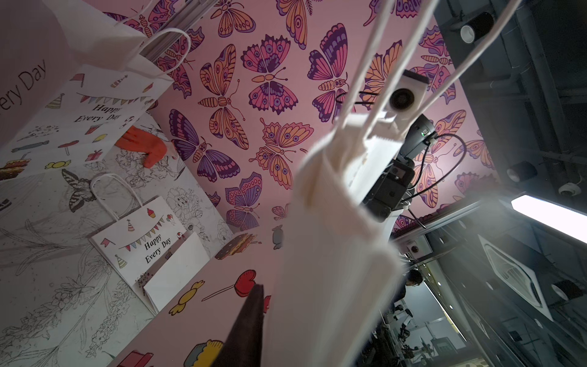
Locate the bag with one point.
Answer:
(333, 254)

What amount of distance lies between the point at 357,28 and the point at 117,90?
2.126 feet

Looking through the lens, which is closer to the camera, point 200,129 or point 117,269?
point 117,269

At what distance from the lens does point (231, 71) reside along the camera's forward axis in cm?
69.5

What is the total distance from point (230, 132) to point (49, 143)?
47.3 cm

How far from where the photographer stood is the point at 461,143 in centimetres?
67.3

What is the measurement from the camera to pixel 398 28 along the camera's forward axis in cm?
62.2

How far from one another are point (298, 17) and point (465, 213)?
0.82 metres

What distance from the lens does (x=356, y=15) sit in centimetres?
62.1

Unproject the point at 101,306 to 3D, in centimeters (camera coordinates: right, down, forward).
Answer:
(-32.1, 20.9, 36.2)

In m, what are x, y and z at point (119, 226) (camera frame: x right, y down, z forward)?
(-0.356, 0.094, 0.448)

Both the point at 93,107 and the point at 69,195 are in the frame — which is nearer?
the point at 93,107

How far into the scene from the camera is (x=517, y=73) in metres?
1.57

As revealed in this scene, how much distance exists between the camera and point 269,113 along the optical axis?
2.360 feet

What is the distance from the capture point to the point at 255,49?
2.200 ft

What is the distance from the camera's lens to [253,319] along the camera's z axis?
71 millimetres

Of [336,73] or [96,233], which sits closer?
[96,233]
